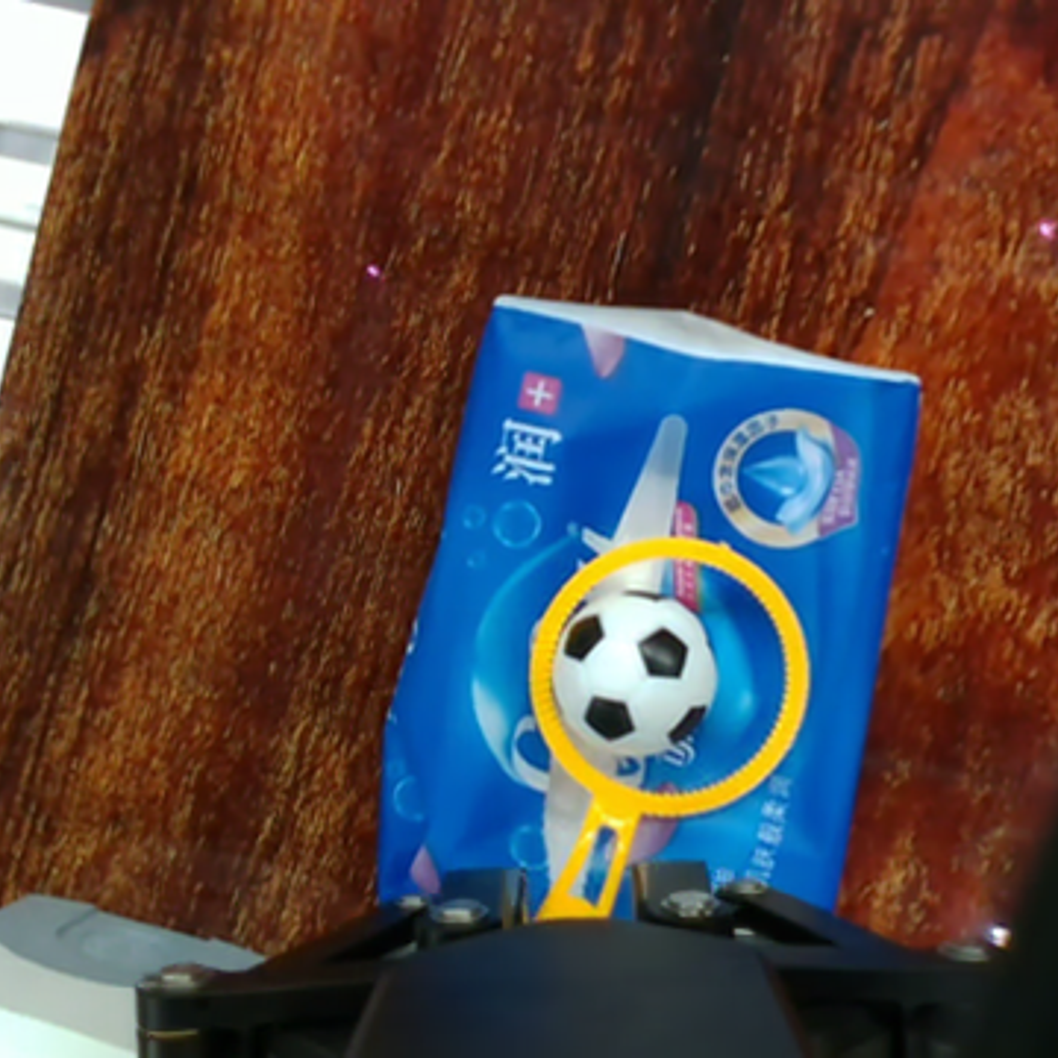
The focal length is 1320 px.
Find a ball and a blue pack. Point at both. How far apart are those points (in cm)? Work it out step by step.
Ball: at (636, 662), depth: about 27.0 cm
Blue pack: at (653, 427), depth: about 28.7 cm
Difference across the image: about 5.0 cm
Depth difference = 28.7 - 27.0 = 1.7 cm
Straight-line distance = sqrt(difference across the image^2 + depth difference^2) = sqrt(5.0^2 + 1.7^2) = 5.3 cm
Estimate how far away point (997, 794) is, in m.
0.32
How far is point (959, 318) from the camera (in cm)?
32.4
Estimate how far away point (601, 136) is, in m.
0.33
